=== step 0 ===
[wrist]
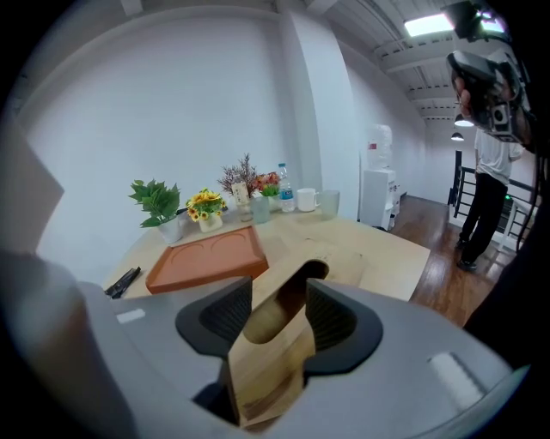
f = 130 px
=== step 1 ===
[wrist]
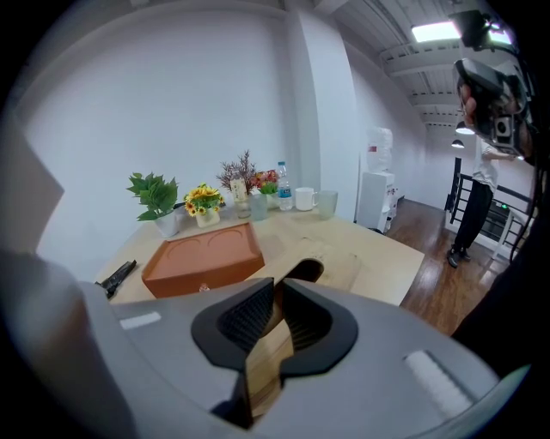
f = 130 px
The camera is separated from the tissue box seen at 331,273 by 16 cm.
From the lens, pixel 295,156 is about 110 cm away.
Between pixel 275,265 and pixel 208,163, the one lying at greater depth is pixel 208,163.
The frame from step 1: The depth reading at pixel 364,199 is 133 cm.
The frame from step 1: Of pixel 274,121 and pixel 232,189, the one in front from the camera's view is pixel 232,189.
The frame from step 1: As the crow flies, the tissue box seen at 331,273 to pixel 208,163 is 101 cm.
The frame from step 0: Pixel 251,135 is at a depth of 91 cm.
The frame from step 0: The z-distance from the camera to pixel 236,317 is 8 cm.
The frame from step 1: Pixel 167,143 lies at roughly 67 cm from the camera.
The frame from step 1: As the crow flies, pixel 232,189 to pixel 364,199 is 145 cm.
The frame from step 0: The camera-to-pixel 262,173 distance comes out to 104 cm.
